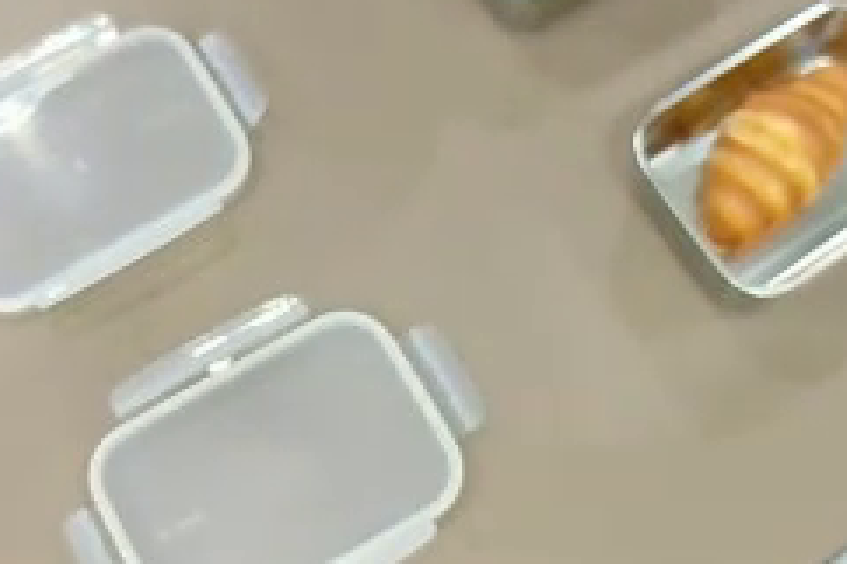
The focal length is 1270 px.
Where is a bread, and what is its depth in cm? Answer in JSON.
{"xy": [782, 145], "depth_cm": 69.4}
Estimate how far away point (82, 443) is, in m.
0.693
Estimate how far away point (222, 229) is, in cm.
73.2
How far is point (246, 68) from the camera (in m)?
0.755
